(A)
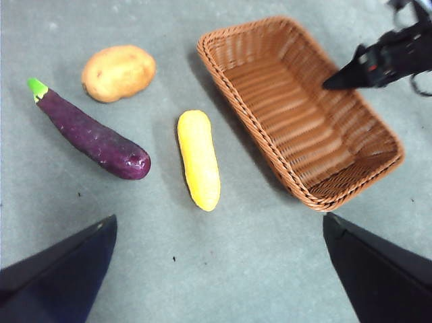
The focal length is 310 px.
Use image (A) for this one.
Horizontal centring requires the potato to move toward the right.
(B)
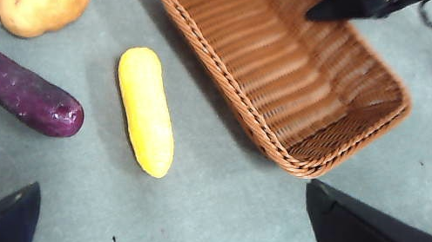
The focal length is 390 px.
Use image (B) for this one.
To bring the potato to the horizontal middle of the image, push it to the right.
